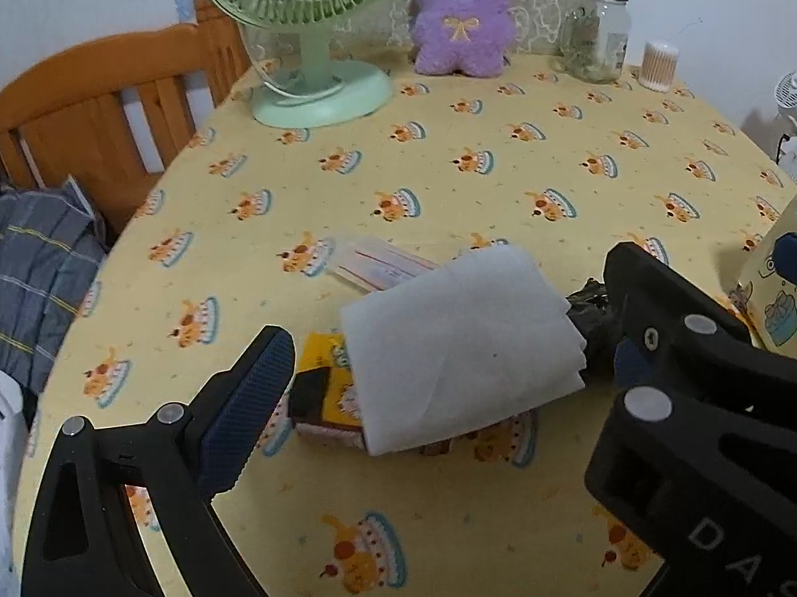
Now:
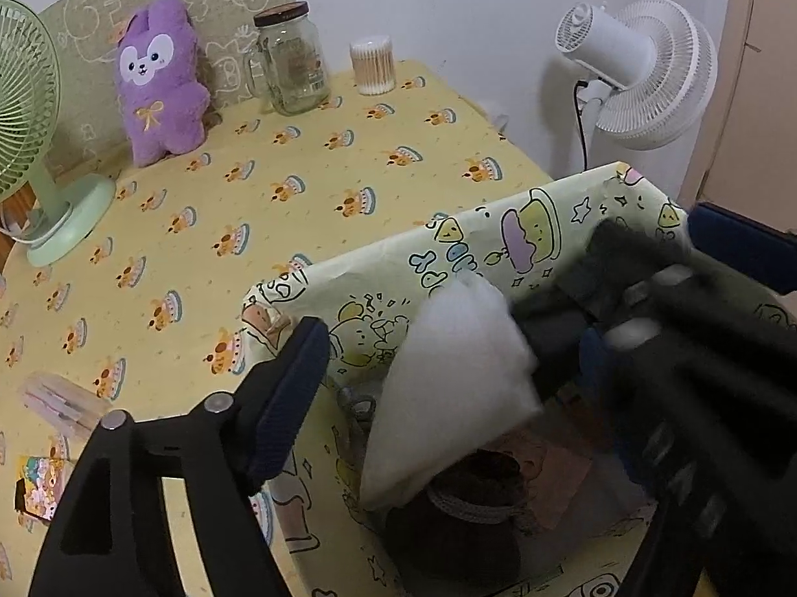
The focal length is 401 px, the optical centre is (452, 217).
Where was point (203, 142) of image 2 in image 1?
[501, 74]
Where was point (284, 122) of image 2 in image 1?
[585, 85]
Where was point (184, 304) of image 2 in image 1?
[574, 204]
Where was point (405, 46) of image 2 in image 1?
hidden
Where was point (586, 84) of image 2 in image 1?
[788, 138]
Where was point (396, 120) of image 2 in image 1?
[690, 117]
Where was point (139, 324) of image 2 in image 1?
[517, 210]
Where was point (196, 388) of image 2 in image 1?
hidden
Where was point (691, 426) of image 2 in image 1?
on the gripper
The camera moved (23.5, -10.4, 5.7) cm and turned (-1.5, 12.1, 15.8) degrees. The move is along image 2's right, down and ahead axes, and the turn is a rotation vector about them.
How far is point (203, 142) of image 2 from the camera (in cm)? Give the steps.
In image 1: (501, 74)
Lens distortion: too large to triangulate
Estimated depth ≈ 45.8 cm
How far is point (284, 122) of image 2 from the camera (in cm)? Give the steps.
In image 1: (585, 85)
Lens distortion: too large to triangulate
Estimated depth ≈ 47.4 cm
